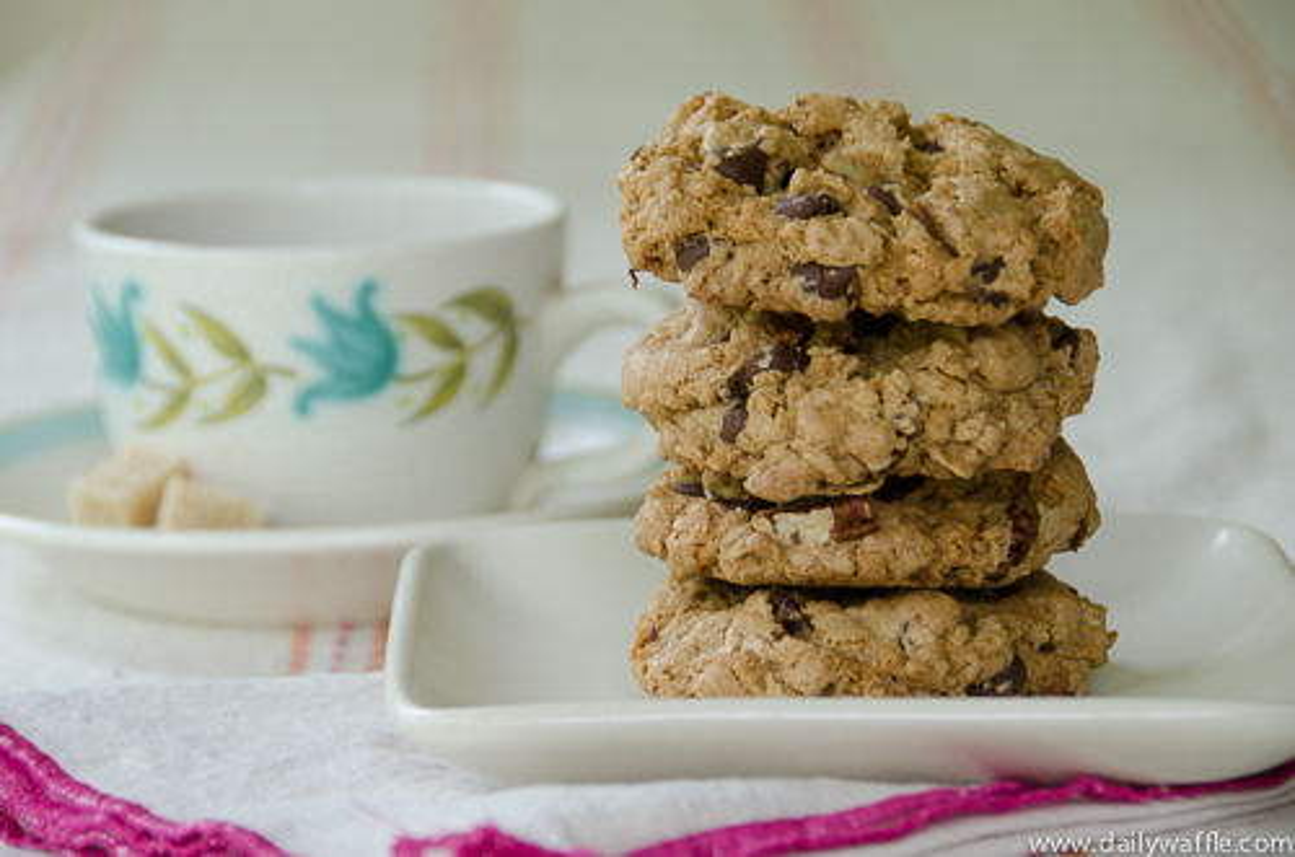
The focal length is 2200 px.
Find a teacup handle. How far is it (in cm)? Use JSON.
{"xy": [558, 343], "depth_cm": 42.8}
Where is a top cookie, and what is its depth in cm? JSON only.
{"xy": [858, 213], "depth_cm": 31.2}
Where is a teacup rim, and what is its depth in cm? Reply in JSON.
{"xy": [154, 244], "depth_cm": 40.2}
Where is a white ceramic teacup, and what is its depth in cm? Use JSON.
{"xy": [348, 345], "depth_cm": 40.2}
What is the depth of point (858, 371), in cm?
31.8
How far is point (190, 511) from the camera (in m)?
0.392
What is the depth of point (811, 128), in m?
0.323
